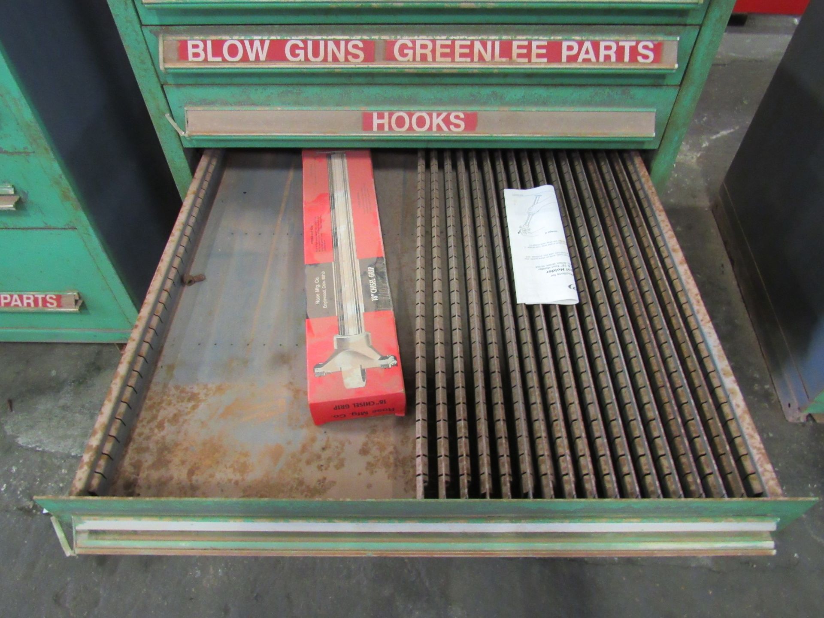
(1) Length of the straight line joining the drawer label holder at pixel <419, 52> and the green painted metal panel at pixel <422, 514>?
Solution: Around 0.553 meters, point to point.
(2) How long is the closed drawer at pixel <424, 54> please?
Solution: It measures roughly 0.667 meters.
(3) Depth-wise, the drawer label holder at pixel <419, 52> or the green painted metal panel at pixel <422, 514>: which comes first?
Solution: It looks like the green painted metal panel is nearer.
